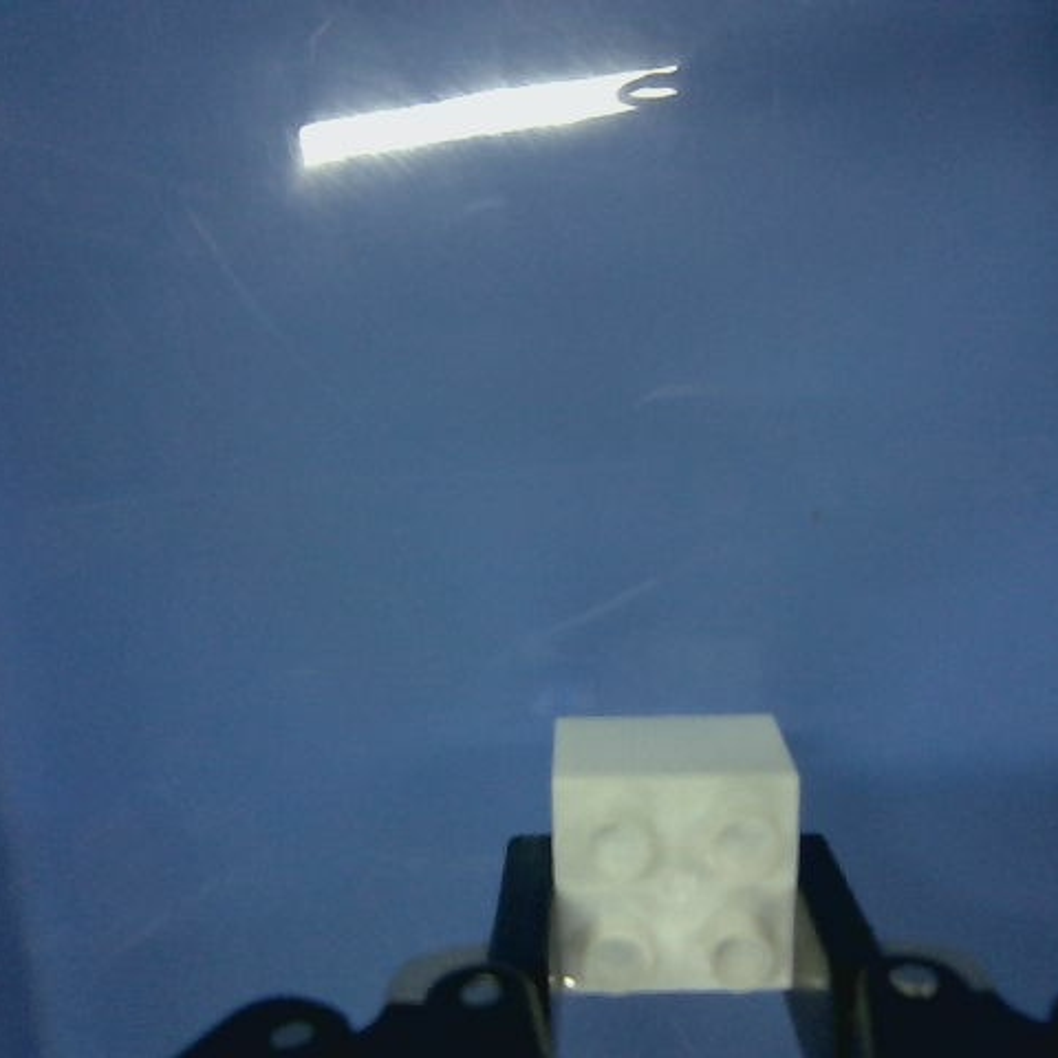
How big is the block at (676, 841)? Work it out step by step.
Actual span: about 3.6 cm
Opposite edges: (676, 717), (676, 990)
Span in the image = 990 - 717 = 273 px
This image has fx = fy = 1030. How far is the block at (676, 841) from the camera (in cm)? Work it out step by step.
Distance from the camera = focal length * actual span / span in the image = 1030 * 3.6 / 273 = 13.6 cm
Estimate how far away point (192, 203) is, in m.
0.177
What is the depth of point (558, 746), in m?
0.142
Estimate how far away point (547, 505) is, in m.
0.175
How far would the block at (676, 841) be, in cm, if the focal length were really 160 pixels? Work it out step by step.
Distance from the camera = focal length * actual span / span in the image = 160 * 3.6 / 273 = 2.1 cm
